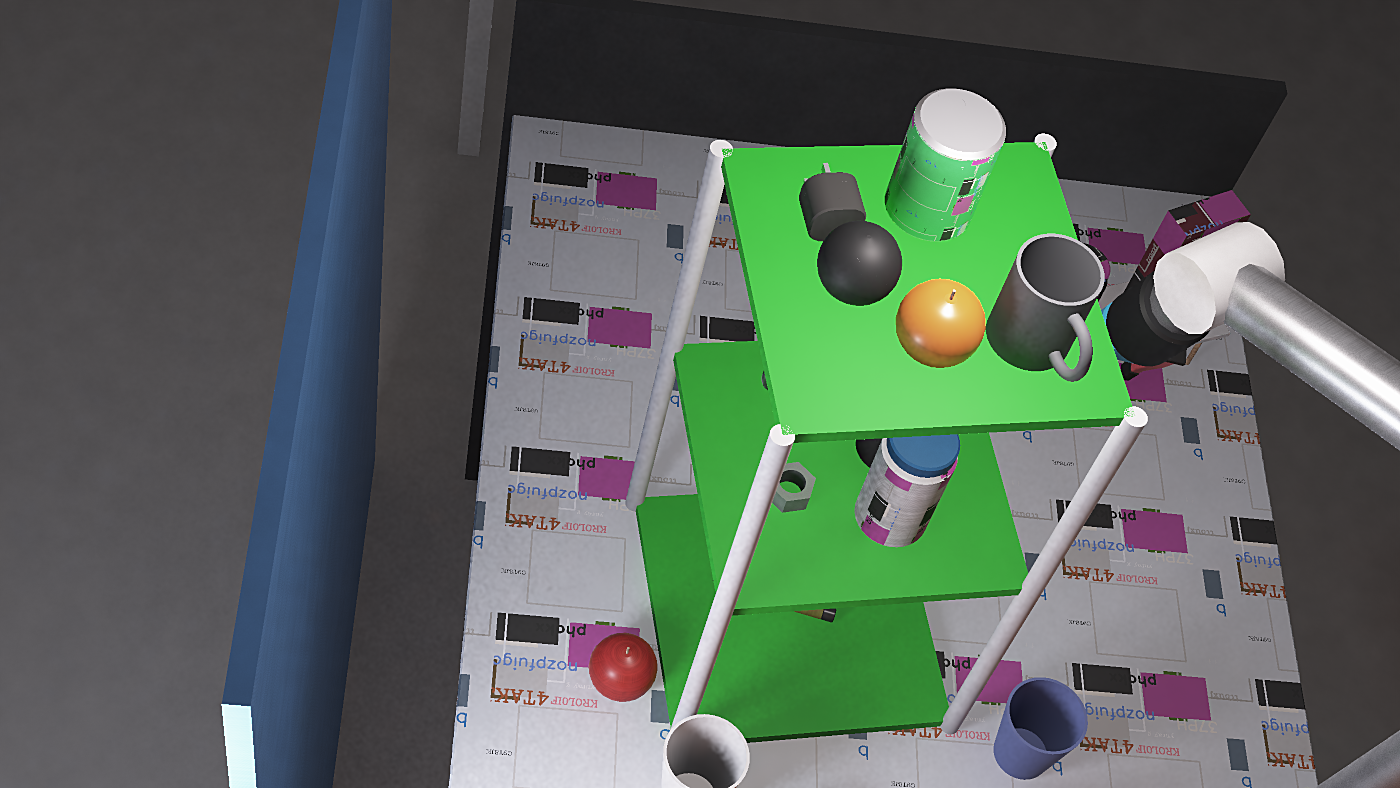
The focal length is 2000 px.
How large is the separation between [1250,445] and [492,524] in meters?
0.877

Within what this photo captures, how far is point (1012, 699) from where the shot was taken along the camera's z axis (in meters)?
1.969

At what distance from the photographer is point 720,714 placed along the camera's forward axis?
1.983 m

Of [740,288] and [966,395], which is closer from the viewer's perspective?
[966,395]

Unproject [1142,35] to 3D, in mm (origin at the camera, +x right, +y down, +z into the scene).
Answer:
(860, -697, 3879)

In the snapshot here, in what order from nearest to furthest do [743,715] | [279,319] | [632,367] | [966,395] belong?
[966,395] < [743,715] < [632,367] < [279,319]

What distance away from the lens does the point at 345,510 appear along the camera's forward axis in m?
2.384

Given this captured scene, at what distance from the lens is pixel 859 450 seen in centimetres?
183.8

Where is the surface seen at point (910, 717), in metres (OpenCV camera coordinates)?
(0.212, 0.326, 2.014)

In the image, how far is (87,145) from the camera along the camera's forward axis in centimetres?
333.4

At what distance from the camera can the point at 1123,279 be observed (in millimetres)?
2402

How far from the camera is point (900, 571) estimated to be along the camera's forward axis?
1.779 m

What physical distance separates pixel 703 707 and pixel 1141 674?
18.68 inches

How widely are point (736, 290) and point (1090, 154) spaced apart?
19.24 inches

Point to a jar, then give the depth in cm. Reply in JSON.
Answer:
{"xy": [905, 487], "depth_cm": 170.6}

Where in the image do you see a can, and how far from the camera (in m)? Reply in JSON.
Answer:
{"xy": [944, 164], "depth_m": 1.550}

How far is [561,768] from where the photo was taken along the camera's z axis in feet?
6.360

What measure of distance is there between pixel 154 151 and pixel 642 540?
5.337ft

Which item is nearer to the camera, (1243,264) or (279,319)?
(1243,264)
